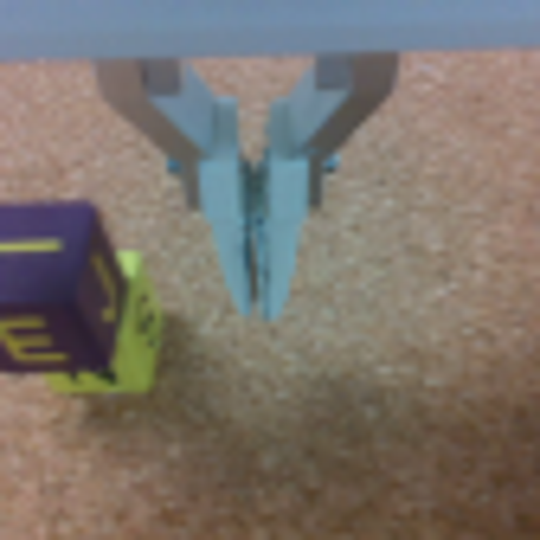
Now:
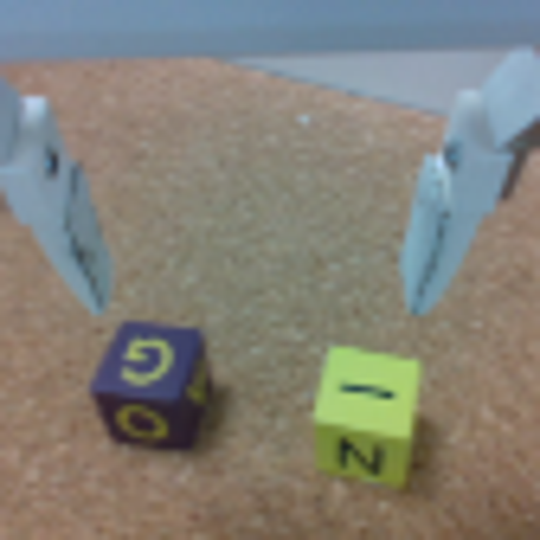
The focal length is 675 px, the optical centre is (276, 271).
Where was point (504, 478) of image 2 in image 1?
[252, 359]
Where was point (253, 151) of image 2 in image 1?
out of view
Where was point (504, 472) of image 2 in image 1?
[253, 353]
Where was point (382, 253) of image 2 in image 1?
[132, 150]
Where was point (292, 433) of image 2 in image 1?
hidden
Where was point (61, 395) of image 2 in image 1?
out of view
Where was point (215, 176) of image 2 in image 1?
out of view
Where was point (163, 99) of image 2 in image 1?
out of view
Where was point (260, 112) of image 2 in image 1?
out of view
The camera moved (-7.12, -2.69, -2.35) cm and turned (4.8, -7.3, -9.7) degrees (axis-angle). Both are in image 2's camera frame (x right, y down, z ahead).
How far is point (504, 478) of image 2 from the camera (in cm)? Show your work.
In image 1: (252, 359)
Lens distortion: small
Without the rotation = (252, 359) rotated by (-4.8, 7.3, 9.7) degrees = (318, 419)
Parallax in x = 318 − 504 = -186 px
Pixels from centre = 318 − 276 = 42 px
Depth = (focal length × move right − pixels from centre × move ahead) / parallax = (675 × (-7.12) − 42 × (-2.35)) / (-186) = (-4806 − (-98.7)) / (-186) = -4707.3 / (-186) = 25.3 cm
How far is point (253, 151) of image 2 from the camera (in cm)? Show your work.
In image 1: out of view, so can't triangulate
Depth ≈ 40.7 cm
